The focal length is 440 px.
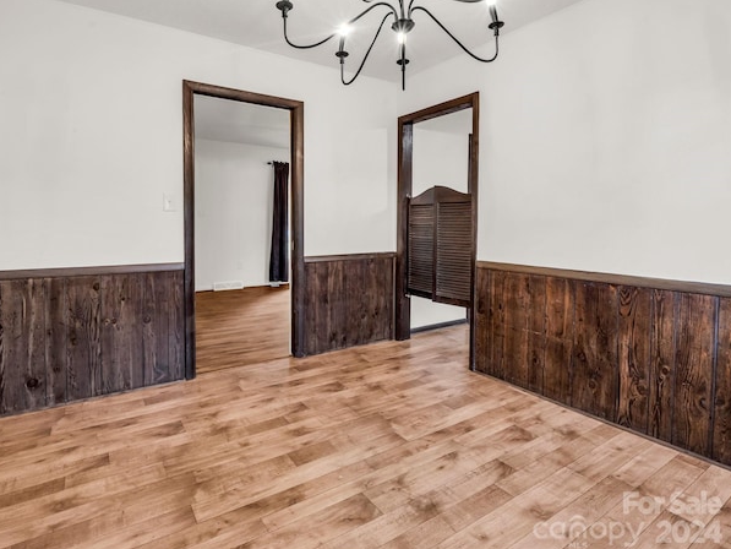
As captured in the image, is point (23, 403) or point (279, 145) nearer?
point (23, 403)

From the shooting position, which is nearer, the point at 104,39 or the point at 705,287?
the point at 705,287

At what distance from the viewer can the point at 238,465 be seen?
2021mm

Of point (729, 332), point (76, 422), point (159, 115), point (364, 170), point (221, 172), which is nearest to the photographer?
point (729, 332)

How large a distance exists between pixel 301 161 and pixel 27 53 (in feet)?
5.96

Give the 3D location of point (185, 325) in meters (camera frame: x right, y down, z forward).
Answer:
(-1.29, 0.36, 3.10)

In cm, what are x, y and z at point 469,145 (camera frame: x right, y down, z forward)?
(113, -141, 477)

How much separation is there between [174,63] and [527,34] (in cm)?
238

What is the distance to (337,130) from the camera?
147 inches

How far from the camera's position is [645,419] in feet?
7.79

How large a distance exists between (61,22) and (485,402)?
3465mm

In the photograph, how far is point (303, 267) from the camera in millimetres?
3604

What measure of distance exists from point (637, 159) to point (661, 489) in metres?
1.61

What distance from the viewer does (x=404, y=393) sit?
289 cm

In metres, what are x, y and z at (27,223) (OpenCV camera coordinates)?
(-1.99, -0.30, 2.53)

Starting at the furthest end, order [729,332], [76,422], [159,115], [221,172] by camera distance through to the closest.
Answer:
1. [221,172]
2. [159,115]
3. [76,422]
4. [729,332]

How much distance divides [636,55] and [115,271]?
3.31 m

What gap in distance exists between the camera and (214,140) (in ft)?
23.0

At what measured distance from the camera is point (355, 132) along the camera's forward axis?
3.85 m

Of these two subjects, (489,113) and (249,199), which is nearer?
(489,113)

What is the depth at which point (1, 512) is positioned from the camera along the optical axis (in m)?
1.66

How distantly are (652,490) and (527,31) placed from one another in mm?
2730

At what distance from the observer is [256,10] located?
105 inches
